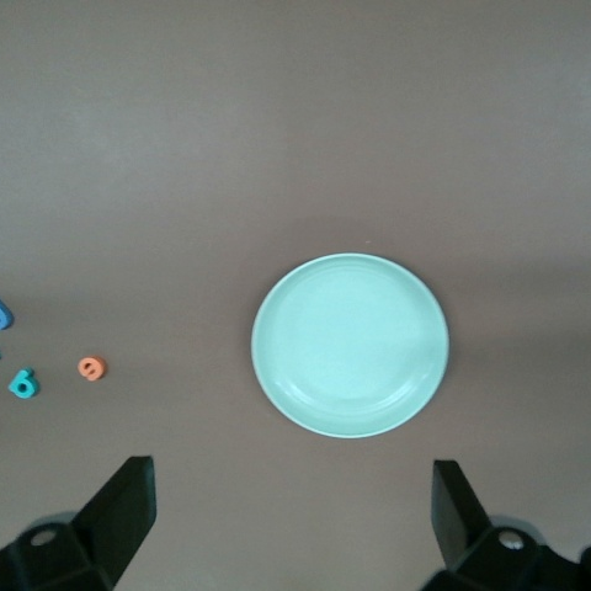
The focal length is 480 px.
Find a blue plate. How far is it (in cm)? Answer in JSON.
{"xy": [352, 337], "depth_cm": 50.4}
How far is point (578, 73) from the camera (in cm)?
44.2
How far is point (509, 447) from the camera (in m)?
0.529
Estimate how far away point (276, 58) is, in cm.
44.9
